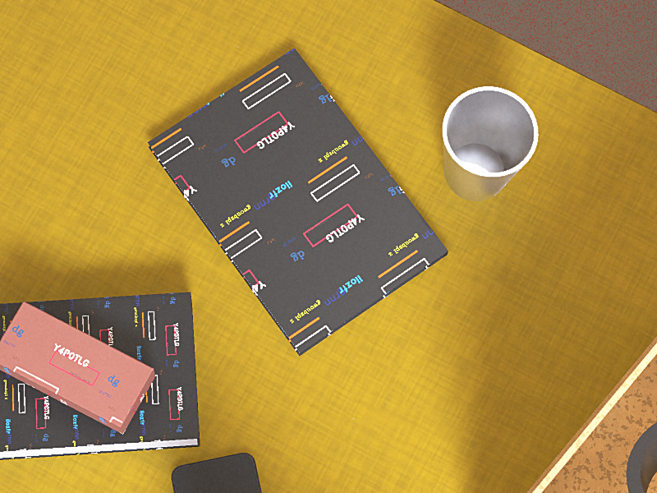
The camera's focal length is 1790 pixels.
estimated depth of the cup near [486, 141]	1.51 m.
the book near [297, 200] - width	0.15 m.
the book near [297, 200] estimated length	0.22 m.
the box near [74, 367] camera depth	1.38 m.
range to the book near [297, 200]	1.49 m.
